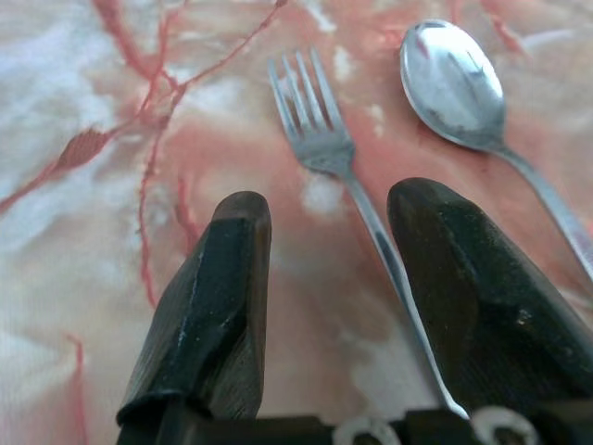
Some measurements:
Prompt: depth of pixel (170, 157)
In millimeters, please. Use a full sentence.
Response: Measured from the camera, pixel (170, 157) is 142 mm away.

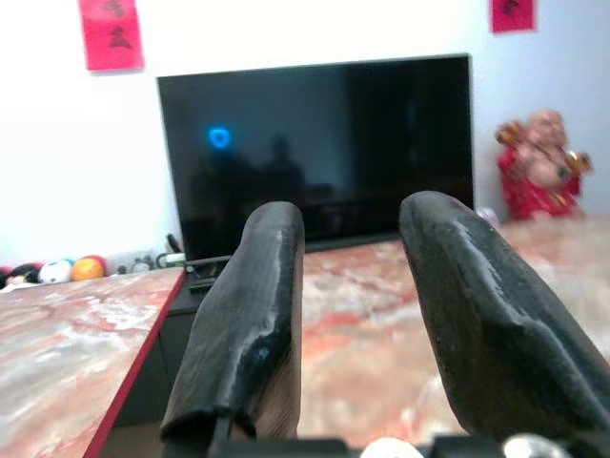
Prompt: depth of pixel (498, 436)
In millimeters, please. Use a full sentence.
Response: Measured from the camera, pixel (498, 436) is 68 mm away.

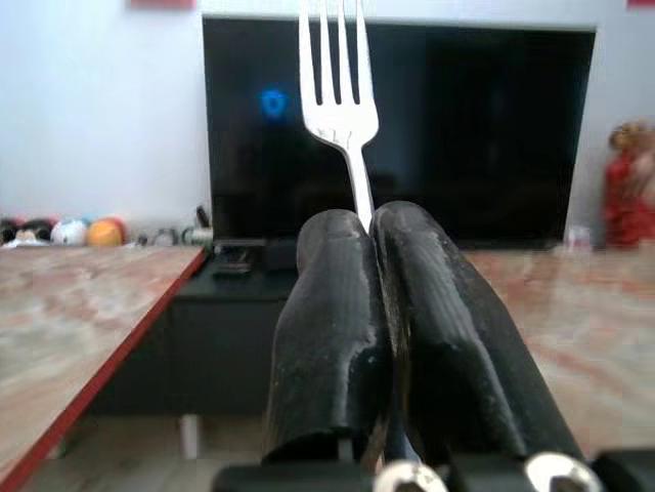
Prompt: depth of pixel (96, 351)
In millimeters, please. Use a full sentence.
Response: Measured from the camera, pixel (96, 351) is 401 mm away.

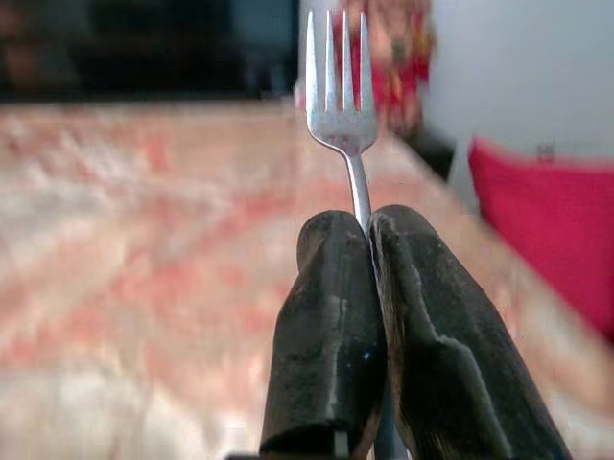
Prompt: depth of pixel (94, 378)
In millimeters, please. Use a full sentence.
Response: Measured from the camera, pixel (94, 378) is 236 mm away.

